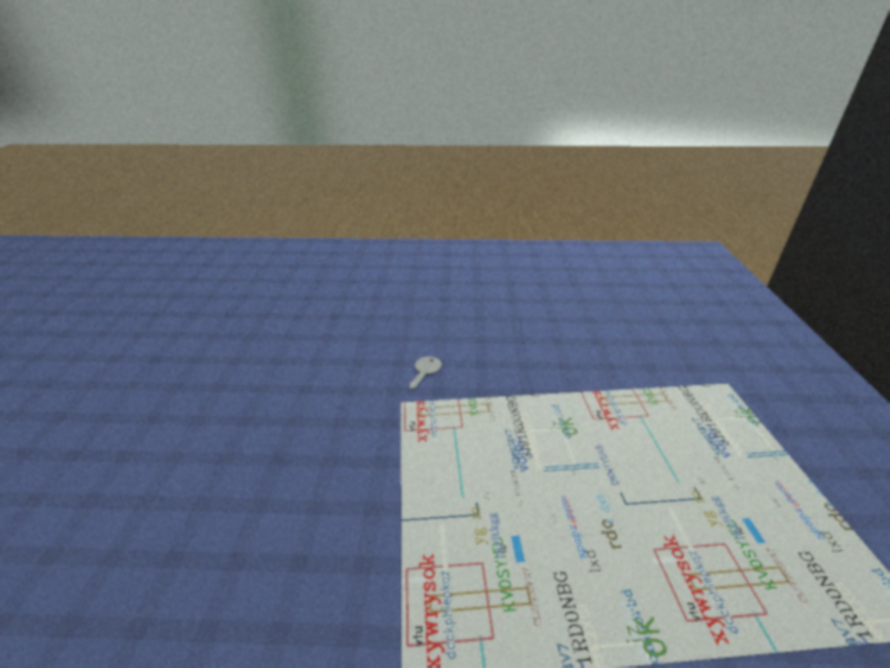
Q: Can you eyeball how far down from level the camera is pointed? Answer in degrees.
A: 35 deg
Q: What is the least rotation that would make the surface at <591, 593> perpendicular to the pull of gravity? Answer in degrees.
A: 0 deg
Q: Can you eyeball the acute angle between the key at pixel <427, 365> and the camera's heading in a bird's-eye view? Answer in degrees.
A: 17 deg
